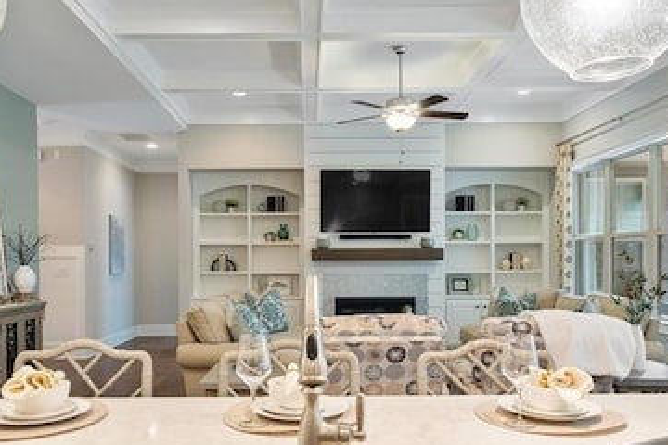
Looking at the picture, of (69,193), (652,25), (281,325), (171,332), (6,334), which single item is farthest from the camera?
(171,332)

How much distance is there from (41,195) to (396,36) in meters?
5.08

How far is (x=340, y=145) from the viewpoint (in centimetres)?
698

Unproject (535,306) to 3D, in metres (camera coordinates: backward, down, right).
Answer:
(-5.93, 0.86, 2.00)

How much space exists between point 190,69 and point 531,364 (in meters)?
4.68

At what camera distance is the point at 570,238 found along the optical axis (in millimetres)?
7014

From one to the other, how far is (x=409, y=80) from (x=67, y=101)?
3.13 metres

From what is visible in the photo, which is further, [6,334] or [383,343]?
[6,334]

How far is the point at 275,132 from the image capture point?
7111mm

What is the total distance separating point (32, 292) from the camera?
476cm

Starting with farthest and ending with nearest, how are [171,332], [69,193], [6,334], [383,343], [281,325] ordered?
[171,332] → [69,193] → [281,325] → [6,334] → [383,343]

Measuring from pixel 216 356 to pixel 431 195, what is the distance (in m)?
3.97

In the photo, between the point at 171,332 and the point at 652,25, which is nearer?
the point at 652,25

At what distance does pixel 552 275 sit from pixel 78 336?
5886 millimetres

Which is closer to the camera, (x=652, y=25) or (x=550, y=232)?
(x=652, y=25)

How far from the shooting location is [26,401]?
1.23 meters

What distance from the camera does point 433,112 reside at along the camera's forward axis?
5192 millimetres

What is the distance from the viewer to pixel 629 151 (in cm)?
586

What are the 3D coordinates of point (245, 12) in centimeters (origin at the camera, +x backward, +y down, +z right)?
(-412, -141, -61)

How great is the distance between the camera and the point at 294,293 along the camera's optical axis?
7533 mm

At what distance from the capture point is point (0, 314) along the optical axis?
397 centimetres

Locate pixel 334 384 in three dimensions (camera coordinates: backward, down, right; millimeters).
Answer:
(-3265, 923, 1)

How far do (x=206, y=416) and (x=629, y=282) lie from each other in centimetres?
534
